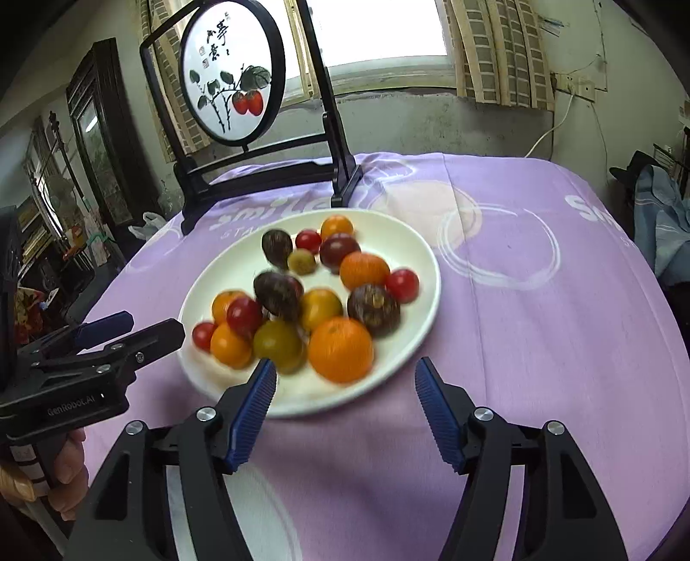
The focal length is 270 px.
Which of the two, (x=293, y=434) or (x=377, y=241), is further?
(x=377, y=241)

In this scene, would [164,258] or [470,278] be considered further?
[164,258]

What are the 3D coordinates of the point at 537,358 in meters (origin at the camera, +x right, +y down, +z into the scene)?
(0.148, 0.050, 0.163)

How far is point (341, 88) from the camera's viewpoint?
77.6 cm

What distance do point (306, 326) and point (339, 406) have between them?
2.54 inches

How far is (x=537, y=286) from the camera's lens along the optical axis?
0.21 m

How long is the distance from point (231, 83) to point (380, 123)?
0.70 metres

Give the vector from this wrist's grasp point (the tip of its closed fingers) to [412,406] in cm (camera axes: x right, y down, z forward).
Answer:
(4.5, 4.3, 4.2)

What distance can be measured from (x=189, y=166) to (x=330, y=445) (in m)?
0.58

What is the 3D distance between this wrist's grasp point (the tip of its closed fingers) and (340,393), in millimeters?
32

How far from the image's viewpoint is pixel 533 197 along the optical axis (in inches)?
11.60

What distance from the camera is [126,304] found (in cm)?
33.1

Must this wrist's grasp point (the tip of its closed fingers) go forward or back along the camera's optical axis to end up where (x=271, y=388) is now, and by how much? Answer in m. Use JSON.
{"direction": "back", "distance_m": 0.018}

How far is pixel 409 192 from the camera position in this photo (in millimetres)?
360

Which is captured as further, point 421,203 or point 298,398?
point 421,203

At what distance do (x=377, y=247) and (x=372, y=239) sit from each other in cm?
1.3

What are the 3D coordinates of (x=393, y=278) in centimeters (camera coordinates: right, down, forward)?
(3.9, -1.3, 21.6)

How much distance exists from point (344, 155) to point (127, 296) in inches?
17.29

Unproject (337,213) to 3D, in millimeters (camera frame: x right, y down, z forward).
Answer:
(-11, -100, 320)

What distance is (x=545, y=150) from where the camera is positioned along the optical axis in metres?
0.68

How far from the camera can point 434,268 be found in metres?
0.21

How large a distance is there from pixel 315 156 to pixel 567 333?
3.554ft

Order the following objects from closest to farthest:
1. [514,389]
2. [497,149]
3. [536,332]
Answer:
[514,389] < [536,332] < [497,149]

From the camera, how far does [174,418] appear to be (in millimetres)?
190

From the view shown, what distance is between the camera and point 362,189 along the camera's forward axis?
0.42 m

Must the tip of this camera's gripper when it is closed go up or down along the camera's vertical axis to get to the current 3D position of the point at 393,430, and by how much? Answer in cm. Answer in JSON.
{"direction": "down", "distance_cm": 5.6}

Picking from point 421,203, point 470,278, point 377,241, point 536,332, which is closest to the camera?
point 536,332
